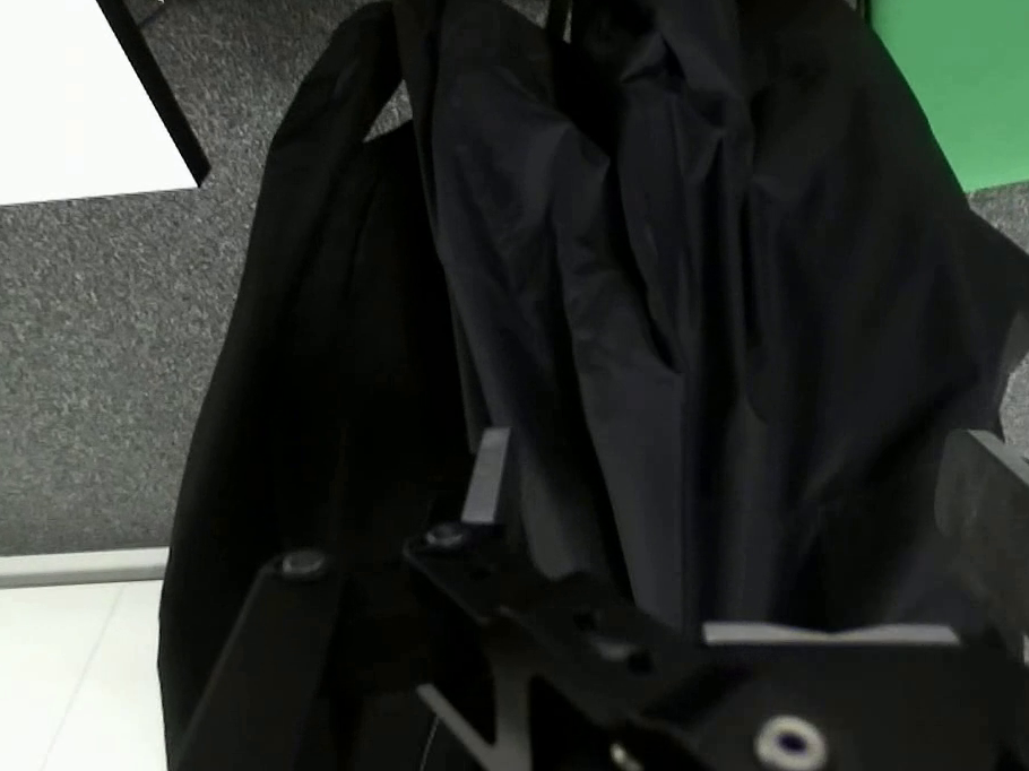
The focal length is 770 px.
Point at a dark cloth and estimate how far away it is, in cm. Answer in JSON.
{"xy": [733, 314], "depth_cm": 39.7}
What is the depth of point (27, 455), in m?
2.091
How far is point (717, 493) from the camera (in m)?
0.354
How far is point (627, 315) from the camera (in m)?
0.373
